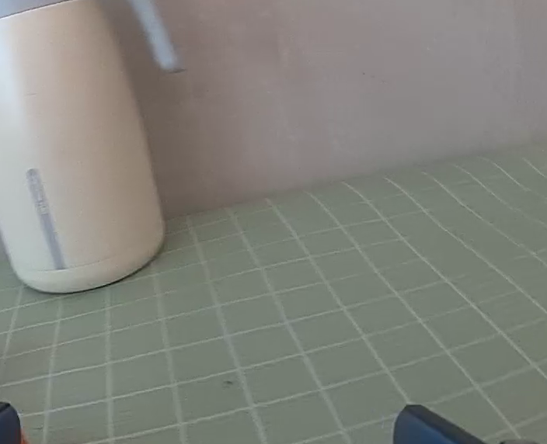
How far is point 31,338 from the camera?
348mm

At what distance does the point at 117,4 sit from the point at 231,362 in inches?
11.59

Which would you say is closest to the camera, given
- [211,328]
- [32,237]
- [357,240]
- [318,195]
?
[211,328]

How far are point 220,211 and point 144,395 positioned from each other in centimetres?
23.5

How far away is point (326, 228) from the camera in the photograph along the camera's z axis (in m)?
0.440

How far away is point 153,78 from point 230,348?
26.1 cm

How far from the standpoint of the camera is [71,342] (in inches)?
13.30

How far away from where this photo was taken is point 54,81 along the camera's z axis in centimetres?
34.9

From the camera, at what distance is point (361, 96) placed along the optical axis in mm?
524

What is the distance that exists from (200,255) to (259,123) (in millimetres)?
148

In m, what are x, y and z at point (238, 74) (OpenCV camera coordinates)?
(-0.029, -0.128, 0.492)

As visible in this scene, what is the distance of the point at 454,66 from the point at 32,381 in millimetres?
461

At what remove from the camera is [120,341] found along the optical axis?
33.3 centimetres

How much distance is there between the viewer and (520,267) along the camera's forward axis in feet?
1.167

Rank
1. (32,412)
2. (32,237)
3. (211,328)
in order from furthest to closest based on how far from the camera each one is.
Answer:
(32,237) → (211,328) → (32,412)

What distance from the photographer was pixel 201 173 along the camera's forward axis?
51.4 cm

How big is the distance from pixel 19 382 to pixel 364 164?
1.207 feet

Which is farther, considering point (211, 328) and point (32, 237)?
point (32, 237)

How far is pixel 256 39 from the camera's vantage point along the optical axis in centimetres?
48.5

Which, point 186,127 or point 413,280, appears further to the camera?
point 186,127

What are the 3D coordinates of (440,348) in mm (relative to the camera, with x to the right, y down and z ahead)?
(90, 65, 293)

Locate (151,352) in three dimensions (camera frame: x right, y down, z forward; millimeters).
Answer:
(-70, 74, 321)

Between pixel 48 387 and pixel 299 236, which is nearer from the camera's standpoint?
pixel 48 387
